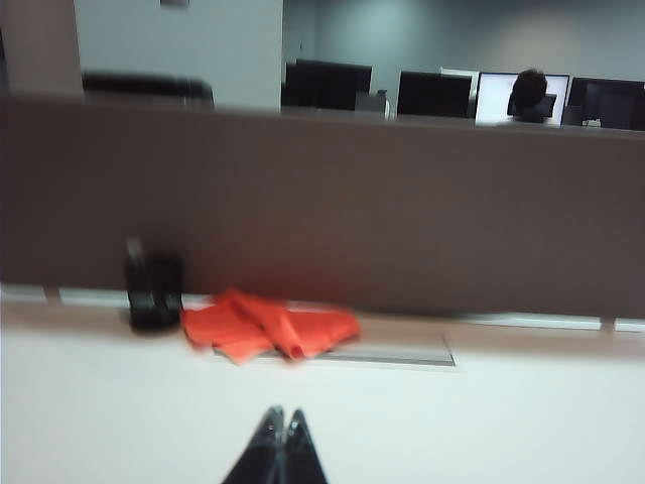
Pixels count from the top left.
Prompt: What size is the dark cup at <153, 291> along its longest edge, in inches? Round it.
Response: 5

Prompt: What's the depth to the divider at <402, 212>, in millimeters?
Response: 752

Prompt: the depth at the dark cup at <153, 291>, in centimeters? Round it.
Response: 74

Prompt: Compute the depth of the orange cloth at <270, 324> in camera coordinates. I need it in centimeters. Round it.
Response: 73

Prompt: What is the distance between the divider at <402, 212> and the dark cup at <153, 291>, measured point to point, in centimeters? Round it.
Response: 42

